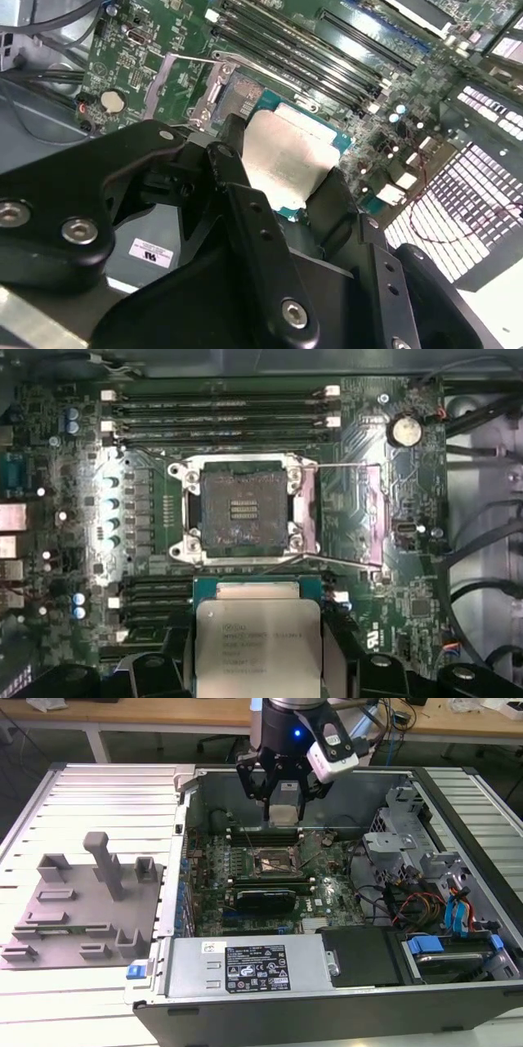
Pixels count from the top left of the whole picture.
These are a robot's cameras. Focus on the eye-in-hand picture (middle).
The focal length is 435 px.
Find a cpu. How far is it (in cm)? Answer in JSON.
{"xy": [258, 653], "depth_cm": 14.3}
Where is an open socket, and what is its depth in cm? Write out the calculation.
Location: (243, 511)
Edge pixels: (182, 511), (314, 507)
Span in the image = sqrt((314 - 182)**2 + (511 - 507)**2) = 132 px
True span ~ 9.0 cm
Distance = focal length * true span / span in the image = 435 * 9.0 / 132 = 29.7 cm
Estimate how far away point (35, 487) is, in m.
0.297
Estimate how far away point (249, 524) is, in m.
0.298
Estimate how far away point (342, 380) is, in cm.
30.3
